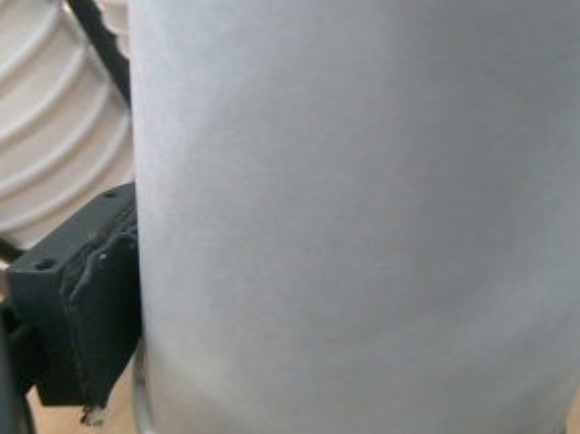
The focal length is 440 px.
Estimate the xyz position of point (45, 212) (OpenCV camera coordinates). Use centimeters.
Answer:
(-8.4, -0.1, 15.7)

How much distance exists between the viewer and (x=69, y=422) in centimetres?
17.2

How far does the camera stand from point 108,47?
155mm

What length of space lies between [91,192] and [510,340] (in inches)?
5.98

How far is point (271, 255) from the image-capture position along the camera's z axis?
0.049m

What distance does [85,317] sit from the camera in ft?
0.235

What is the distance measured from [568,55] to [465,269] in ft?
0.074

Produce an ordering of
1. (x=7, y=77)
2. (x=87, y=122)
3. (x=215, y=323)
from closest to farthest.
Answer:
(x=215, y=323) → (x=7, y=77) → (x=87, y=122)

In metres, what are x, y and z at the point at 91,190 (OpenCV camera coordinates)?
(-0.072, -0.010, 0.164)

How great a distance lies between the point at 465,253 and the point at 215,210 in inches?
1.08

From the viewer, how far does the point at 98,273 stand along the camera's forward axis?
0.074 metres

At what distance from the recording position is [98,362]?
0.247ft

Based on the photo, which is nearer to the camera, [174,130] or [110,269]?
[174,130]

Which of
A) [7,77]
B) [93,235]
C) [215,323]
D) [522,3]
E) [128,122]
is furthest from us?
[128,122]

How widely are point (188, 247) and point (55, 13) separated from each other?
124 millimetres

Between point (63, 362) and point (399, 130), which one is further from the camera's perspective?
point (63, 362)

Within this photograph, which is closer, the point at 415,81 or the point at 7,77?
the point at 415,81

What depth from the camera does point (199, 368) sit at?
0.204 feet

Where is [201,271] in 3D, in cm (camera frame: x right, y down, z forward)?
(-1.1, 0.7, 5.5)

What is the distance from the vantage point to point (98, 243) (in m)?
0.077

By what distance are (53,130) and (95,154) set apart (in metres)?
0.018

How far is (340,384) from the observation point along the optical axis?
54 mm
